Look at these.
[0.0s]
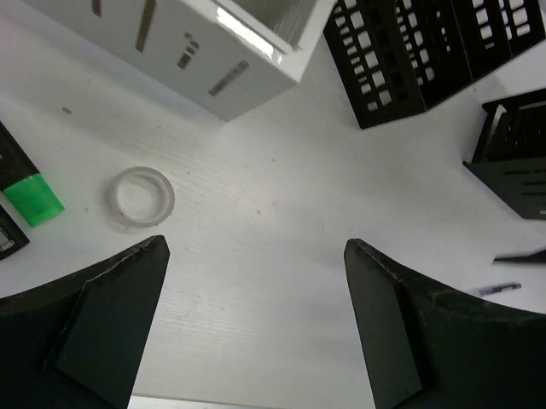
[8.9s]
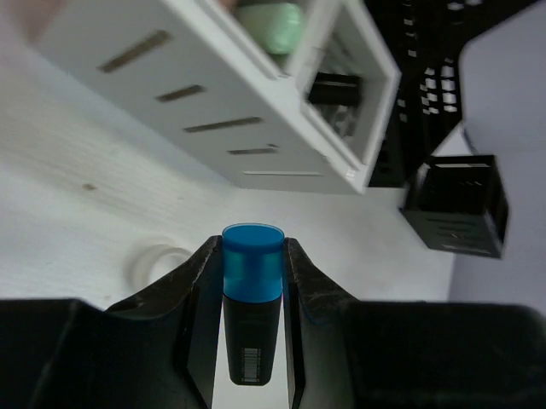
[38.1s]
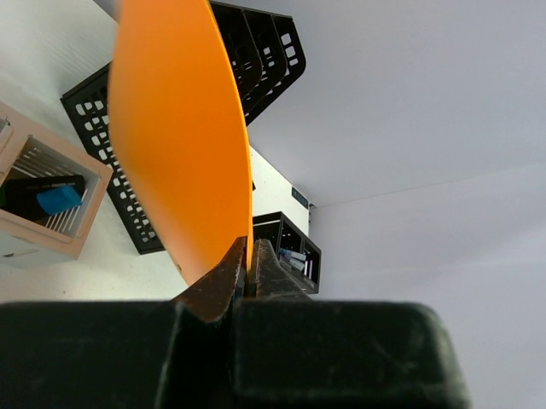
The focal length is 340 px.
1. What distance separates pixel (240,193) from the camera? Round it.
0.15 m.
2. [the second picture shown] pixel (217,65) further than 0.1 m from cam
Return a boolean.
True
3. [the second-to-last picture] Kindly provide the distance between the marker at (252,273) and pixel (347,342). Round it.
0.10 m.
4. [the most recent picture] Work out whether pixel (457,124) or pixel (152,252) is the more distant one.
Pixel (457,124).
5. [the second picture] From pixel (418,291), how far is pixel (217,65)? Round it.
0.66 m.
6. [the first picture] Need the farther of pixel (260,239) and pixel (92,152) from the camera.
Pixel (260,239).
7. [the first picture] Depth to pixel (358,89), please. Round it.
0.37 m.
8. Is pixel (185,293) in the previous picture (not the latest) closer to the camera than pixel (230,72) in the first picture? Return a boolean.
True
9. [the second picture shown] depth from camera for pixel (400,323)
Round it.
0.03 m.
